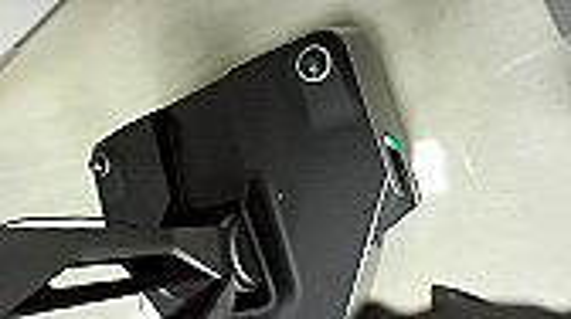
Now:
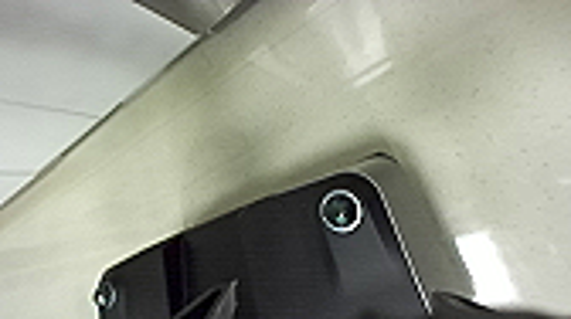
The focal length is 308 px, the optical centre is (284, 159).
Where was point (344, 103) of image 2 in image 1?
out of view
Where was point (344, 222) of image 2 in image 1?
[317, 72]
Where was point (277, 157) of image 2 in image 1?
[251, 41]
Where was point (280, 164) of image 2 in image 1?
[254, 47]
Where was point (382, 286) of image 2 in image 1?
[343, 122]
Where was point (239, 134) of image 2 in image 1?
[212, 17]
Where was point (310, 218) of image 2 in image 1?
[288, 74]
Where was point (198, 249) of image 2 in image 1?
[185, 118]
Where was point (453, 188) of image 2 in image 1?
[408, 62]
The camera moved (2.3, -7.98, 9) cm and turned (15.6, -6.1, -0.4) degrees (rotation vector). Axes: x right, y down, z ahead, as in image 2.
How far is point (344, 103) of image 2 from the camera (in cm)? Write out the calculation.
Match in image 1: out of view, so can't triangulate
Depth by eye ≈ 71.0 cm
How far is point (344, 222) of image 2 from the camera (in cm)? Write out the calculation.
Match in image 1: (317, 72)
Lens distortion: small
Corrected for the turn = (317, 72) rotated by (-15.6, 6.1, 0.4) degrees = (349, 158)
Parallax in y = 158 − 222 = -64 px
Pixels from centre = 158 − 159 = -1 px
Depth = (focal length × move down − pixels from centre × move ahead) ÷ parallax = (308 × (-7.98) − (-1) × 9) ÷ (-64) = (-2457.84 − (-9)) ÷ (-64) = -2448.84 ÷ (-64) = 38.3 cm
